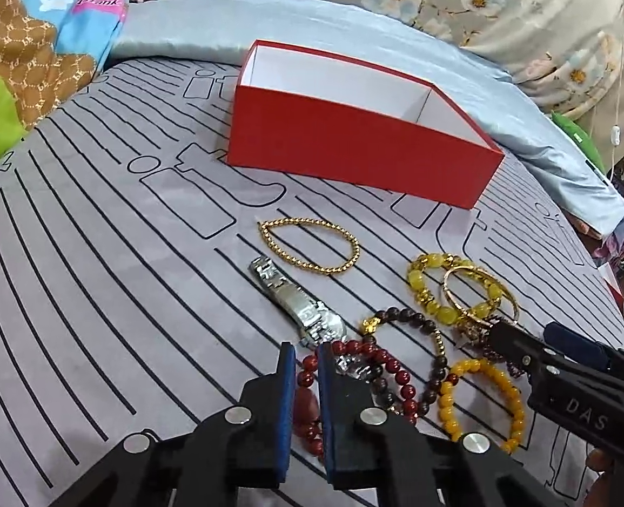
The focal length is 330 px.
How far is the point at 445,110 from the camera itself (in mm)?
341

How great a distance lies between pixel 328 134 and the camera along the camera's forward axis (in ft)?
0.748

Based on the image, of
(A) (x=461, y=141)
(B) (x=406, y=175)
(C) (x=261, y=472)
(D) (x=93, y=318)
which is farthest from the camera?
(B) (x=406, y=175)

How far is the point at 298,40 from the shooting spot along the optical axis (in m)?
0.475

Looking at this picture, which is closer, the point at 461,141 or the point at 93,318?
the point at 93,318

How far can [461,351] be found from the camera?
0.592 feet

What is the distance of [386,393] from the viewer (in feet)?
0.484

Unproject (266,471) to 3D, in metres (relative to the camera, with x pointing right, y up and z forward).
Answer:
(-0.010, -0.047, 0.061)

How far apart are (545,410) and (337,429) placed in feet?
0.349

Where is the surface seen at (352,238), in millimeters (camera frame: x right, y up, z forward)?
(27, 10, 217)

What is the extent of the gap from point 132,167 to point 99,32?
1.117 feet

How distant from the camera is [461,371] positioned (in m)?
0.166

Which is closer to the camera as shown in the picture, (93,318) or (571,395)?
(571,395)

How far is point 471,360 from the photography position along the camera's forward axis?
172 millimetres

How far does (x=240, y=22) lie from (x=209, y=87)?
0.944 ft

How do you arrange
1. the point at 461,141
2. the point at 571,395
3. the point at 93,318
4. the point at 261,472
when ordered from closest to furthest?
the point at 261,472 < the point at 571,395 < the point at 93,318 < the point at 461,141

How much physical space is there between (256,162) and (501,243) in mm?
224

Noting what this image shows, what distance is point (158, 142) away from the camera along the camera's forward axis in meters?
0.245

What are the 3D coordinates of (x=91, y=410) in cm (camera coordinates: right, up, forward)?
(-9.6, -6.7, 10.9)

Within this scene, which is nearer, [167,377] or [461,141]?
[167,377]

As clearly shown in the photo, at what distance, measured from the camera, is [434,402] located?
154 millimetres

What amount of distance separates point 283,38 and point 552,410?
1.874ft

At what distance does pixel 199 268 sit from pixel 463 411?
0.543 feet
